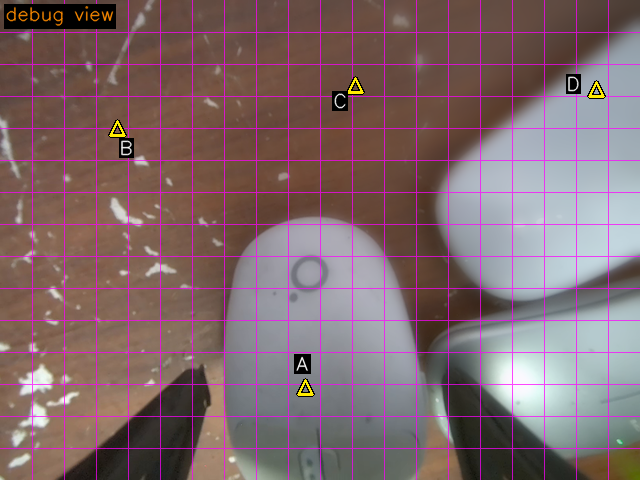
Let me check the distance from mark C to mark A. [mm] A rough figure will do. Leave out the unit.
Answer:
87
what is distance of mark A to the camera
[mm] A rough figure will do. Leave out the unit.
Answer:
74
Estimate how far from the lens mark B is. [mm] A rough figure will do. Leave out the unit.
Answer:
87
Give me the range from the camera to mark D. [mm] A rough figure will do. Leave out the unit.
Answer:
76
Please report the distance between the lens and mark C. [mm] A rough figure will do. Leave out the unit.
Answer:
88
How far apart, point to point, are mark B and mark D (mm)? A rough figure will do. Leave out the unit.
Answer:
146
